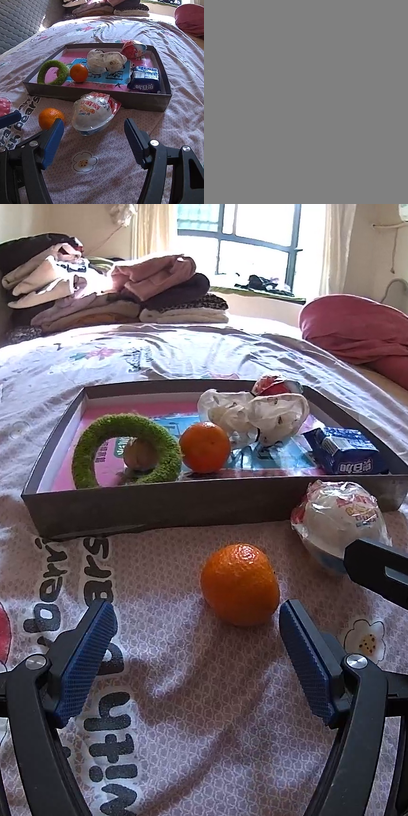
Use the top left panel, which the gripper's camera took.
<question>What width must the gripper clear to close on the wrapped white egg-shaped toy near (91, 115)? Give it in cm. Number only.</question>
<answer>4.9</answer>
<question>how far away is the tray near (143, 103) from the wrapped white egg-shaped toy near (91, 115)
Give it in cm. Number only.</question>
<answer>9.3</answer>
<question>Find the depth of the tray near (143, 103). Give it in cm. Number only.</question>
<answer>17.2</answer>
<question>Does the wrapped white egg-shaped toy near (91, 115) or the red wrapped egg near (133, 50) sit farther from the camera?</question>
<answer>red wrapped egg</answer>
